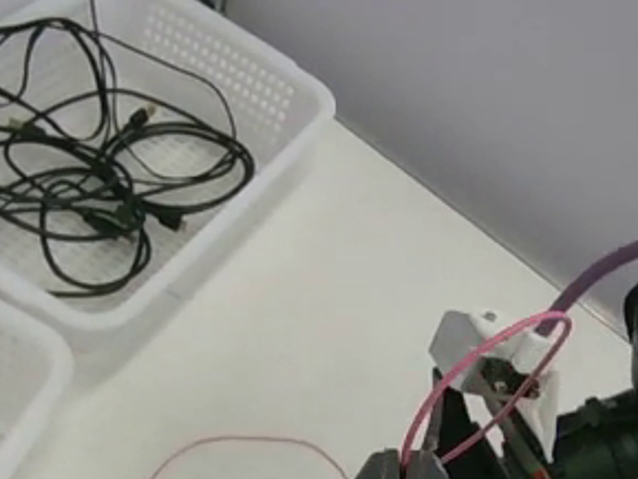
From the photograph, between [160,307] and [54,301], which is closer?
[54,301]

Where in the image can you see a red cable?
[555, 318]

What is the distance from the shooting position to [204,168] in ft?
2.85

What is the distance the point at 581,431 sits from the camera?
0.42 meters

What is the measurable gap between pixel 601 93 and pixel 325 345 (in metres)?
0.35

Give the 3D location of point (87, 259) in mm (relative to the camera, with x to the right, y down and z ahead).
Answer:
(-198, 19, 775)

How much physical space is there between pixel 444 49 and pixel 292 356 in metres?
0.36

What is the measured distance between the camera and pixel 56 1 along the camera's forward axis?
0.84 meters

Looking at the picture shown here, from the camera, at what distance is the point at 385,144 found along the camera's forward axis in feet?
3.35

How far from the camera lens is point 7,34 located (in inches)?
31.21

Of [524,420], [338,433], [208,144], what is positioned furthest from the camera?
[208,144]

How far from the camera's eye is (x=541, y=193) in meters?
0.92

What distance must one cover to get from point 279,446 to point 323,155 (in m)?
0.34

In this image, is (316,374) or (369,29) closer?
(316,374)

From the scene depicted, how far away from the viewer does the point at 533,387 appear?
39.7 cm

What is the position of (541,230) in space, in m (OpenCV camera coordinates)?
(0.245, -0.010, 0.944)

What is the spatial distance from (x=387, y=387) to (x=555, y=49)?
0.36 meters

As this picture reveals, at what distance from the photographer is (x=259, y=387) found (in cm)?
73.8
